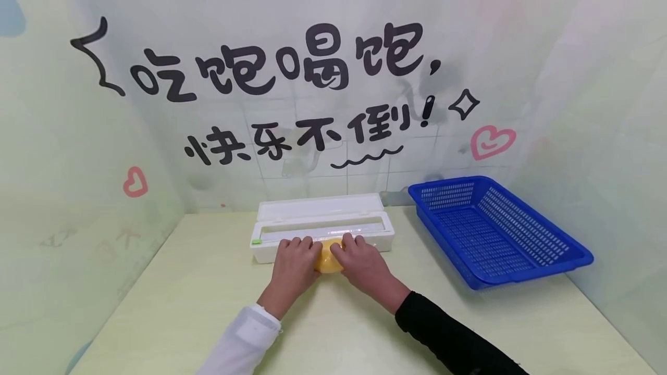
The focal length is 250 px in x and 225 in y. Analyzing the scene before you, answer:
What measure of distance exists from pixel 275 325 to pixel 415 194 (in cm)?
48.4

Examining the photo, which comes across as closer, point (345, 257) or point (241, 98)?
point (345, 257)

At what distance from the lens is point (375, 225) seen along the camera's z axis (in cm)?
63.4

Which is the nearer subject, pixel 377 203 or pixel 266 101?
pixel 266 101

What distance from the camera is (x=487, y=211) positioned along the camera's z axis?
28.89 inches

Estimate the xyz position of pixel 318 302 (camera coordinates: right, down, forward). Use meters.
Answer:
(-0.051, 0.270, 0.523)

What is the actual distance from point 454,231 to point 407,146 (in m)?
0.293

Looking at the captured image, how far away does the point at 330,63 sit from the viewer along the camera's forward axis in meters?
0.518

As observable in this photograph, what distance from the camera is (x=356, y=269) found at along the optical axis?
46.0cm

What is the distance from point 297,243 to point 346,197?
9.83 inches

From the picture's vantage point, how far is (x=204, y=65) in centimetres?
50.3

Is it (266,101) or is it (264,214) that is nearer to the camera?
(266,101)

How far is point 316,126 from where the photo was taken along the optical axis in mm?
605

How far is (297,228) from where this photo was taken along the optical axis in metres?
0.631

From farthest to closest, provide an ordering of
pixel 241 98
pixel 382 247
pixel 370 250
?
pixel 382 247 > pixel 241 98 > pixel 370 250

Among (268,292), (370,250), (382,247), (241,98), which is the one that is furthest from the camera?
(382,247)

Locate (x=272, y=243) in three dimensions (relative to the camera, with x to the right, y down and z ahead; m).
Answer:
(-0.165, 0.150, 0.582)

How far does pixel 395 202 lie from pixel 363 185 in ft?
0.431

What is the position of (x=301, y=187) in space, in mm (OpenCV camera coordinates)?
(-121, 6, 730)

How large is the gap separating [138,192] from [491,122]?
2.929 feet

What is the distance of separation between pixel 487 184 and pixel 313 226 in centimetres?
52.4

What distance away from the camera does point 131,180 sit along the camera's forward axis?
56.7cm

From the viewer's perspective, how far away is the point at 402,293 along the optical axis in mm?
441
